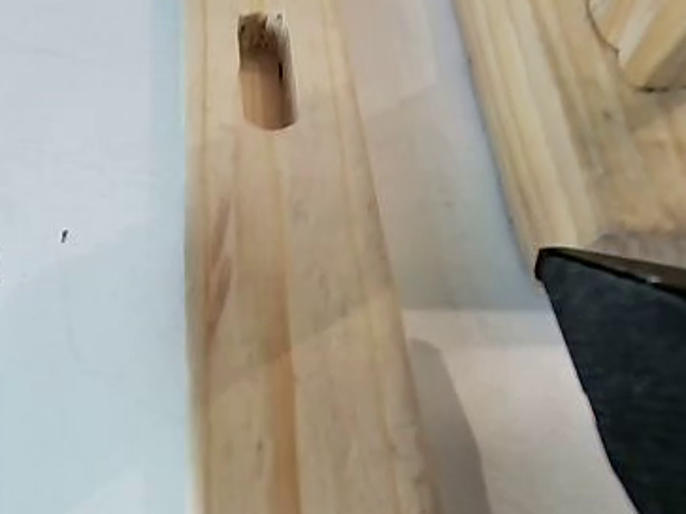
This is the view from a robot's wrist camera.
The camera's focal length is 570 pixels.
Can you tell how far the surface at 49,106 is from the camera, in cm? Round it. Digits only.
13
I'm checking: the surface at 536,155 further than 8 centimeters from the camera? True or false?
true
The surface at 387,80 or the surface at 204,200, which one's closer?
surface at 204,200
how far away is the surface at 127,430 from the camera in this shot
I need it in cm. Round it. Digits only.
11
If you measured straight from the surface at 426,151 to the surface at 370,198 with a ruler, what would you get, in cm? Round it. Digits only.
4
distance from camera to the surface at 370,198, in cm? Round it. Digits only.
12
